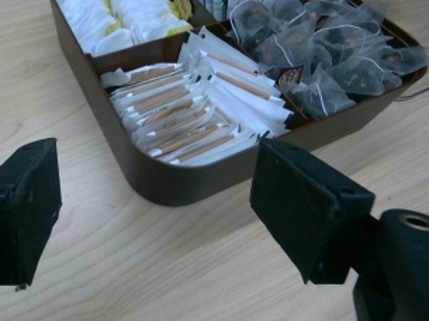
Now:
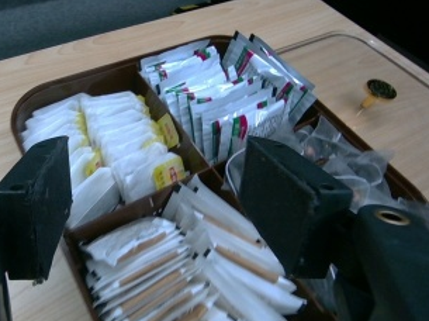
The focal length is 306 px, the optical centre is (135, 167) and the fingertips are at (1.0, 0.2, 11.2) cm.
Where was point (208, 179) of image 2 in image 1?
[215, 29]
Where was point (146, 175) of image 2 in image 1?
[161, 34]
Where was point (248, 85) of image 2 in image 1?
out of view
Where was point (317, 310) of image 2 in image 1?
[302, 119]
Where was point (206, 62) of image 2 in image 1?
out of view
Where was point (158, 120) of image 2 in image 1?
[174, 0]
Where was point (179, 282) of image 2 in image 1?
[183, 92]
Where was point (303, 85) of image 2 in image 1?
out of view
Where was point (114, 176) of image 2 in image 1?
[133, 37]
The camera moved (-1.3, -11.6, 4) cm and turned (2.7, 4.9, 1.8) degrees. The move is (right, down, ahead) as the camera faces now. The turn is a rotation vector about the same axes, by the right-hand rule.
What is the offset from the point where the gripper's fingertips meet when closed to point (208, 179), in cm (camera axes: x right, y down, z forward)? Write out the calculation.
Same point in image 1: (215, 29)
Lens distortion: small
With the camera's turn undone = (215, 29) rotated by (-2.7, -4.9, -1.8) degrees = (182, 46)
Shift in y = 46 - 179 = -133 px
Pixels from centre = 46 - 167 = -121 px
Depth = (focal length · move down - pixels from centre · move ahead) / shift = (306 · (-11.6) - (-121) · 4) / (-133) = (-3549.6 - (-484)) / (-133) = -3065.6 / (-133) = 23.0 cm
Right of the camera = (x - centre x) · depth / focal length = (208 - 135) · 23.0 / 306 = 5.5 cm
Down from the camera = (y - centre y) · depth / focal length = (179 - 167) · 23.0 / 306 = 0.9 cm
From the fingertips = (right, down, depth) - fingertips = (5.5, 0.9, 23.0) - (1.0, 0.2, 11.2) = (4.5, 0.7, 11.8) cm
Between the fingers? no
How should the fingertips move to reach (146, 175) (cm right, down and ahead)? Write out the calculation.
Same point in image 1: (161, 34)
Lens distortion: small
With the camera's turn undone = (161, 34) rotated by (-2.7, -4.9, -1.8) degrees = (131, 51)
Shift in y = 51 - 175 = -124 px
Pixels from centre = 51 - 167 = -116 px
Depth = (focal length · move down - pixels from centre · move ahead) / shift = (306 · (-11.6) - (-116) · 4) / (-124) = (-3549.6 - (-464)) / (-124) = -3085.6 / (-124) = 24.9 cm
Right of the camera = (x - centre x) · depth / focal length = (146 - 135) · 24.9 / 306 = 0.9 cm
Down from the camera = (y - centre y) · depth / focal length = (175 - 167) · 24.9 / 306 = 0.7 cm
From the fingertips = (right, down, depth) - fingertips = (0.9, 0.7, 24.9) - (1.0, 0.2, 11.2) = (-0.1, 0.5, 13.7) cm
Between the fingers? no
